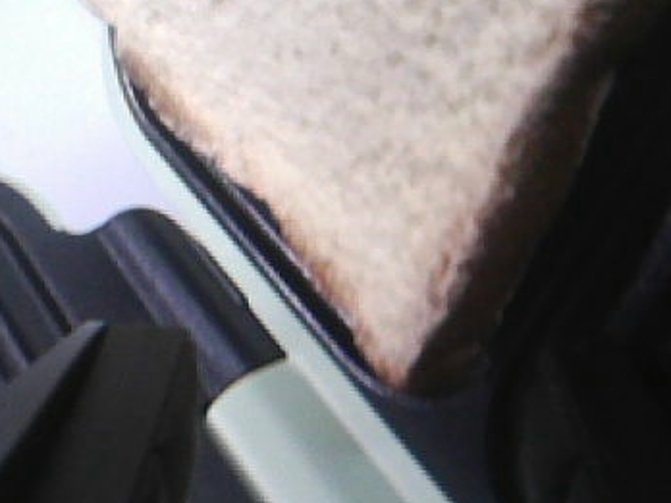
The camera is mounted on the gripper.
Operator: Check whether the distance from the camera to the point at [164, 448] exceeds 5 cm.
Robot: yes
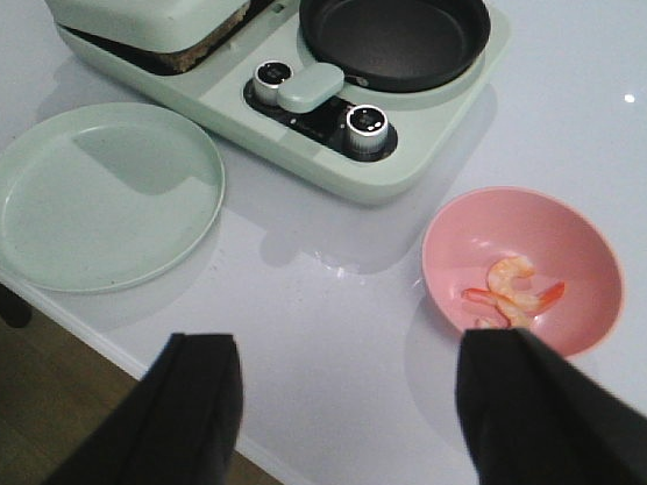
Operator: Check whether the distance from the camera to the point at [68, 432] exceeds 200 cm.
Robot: no
